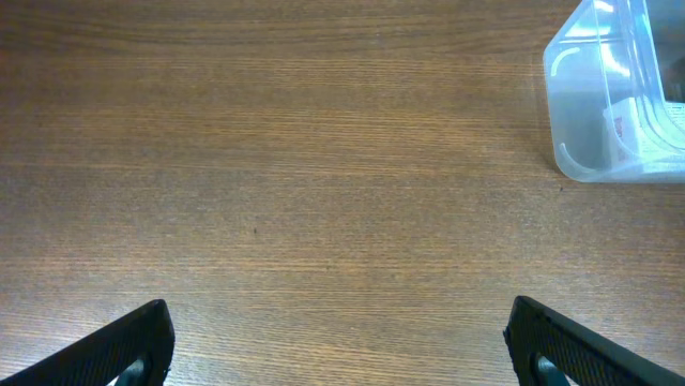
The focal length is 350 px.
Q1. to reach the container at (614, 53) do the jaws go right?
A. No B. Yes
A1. B.

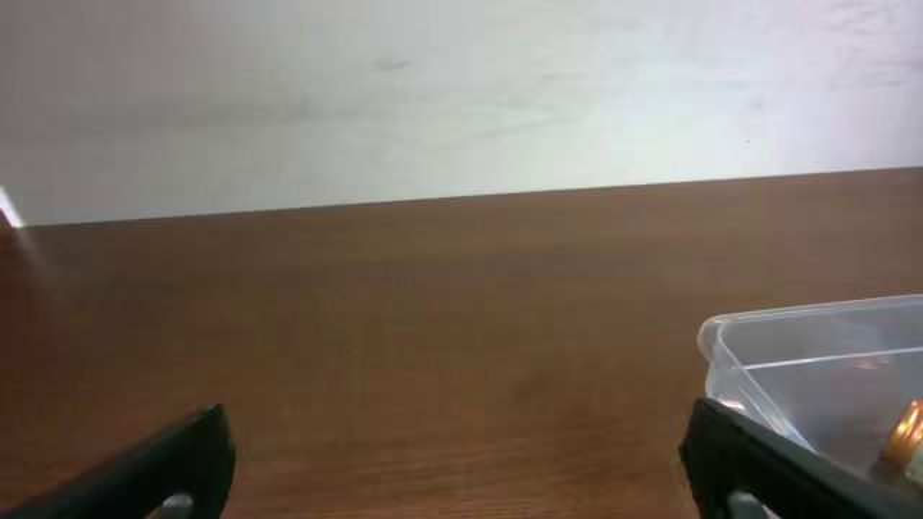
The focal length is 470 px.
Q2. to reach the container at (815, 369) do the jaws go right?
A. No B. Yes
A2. B.

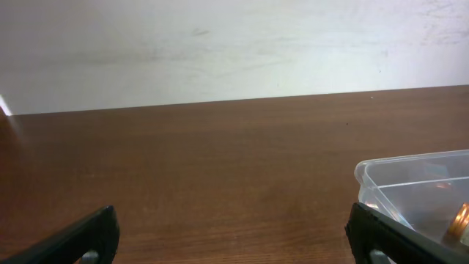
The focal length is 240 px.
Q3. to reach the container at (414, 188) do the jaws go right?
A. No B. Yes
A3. B.

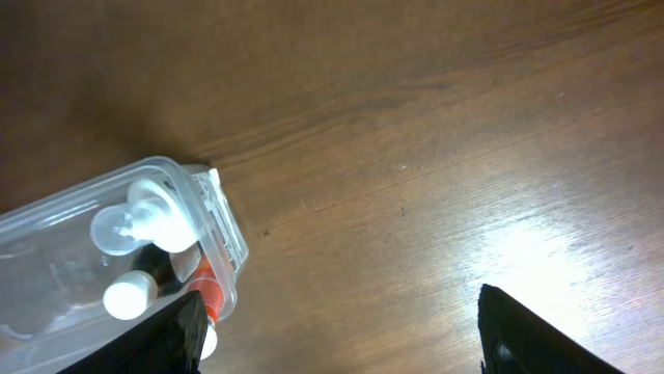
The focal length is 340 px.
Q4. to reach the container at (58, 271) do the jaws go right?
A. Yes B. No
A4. B.

